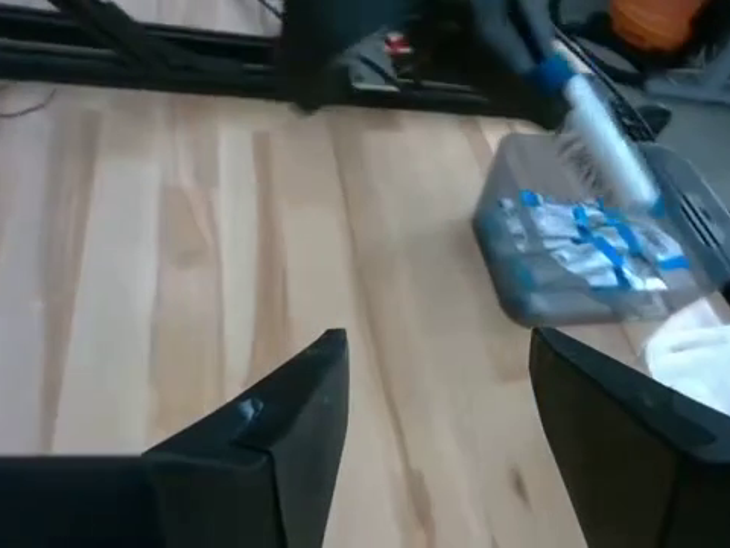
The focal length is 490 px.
> Find the distance between pixel [578, 399] and the camera.
8.3 cm
> Distance of pixel [368, 413] from the lens?
31.3 cm
> Which one is more distant from the lens: pixel [440, 165] or pixel [714, 79]?
pixel [714, 79]
